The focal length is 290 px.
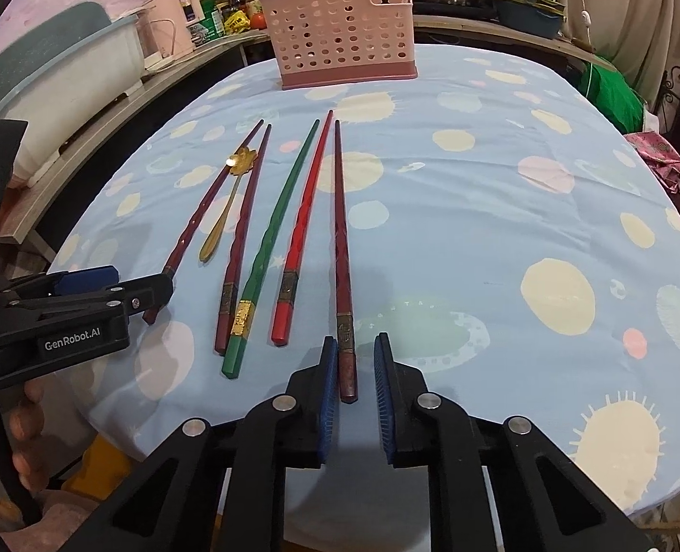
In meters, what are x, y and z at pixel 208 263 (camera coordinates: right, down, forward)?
(-0.084, -0.008, 0.177)

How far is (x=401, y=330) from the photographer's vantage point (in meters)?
0.132

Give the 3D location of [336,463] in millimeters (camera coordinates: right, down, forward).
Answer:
(-2, 75, 102)

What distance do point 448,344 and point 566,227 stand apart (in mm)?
115

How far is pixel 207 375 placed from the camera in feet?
0.439

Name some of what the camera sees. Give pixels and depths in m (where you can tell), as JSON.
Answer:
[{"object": "green bag", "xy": [609, 91]}, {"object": "gold flower-bowl spoon", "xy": [221, 220], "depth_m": 0.199}, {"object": "pink perforated utensil holder", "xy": [341, 34], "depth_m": 0.271}]

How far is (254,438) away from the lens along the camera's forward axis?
6.3 centimetres

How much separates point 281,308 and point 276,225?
0.198 feet

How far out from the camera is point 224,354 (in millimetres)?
139

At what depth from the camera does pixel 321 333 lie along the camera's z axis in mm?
138

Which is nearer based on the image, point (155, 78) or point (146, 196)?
point (146, 196)

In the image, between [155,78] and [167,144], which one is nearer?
[167,144]

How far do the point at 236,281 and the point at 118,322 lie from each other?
0.239 ft

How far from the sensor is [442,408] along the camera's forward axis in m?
0.071

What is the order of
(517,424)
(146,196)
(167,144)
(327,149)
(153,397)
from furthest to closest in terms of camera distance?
(167,144) > (146,196) > (327,149) > (153,397) > (517,424)

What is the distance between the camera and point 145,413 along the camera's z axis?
124mm

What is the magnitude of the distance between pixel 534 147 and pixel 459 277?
160mm

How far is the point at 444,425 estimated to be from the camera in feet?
0.214
